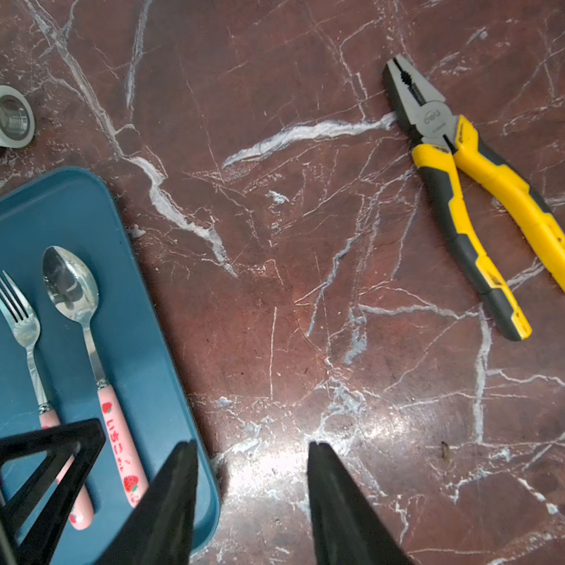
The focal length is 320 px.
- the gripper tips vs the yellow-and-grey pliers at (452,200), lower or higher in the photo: Lower.
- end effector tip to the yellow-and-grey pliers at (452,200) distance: 7 in.
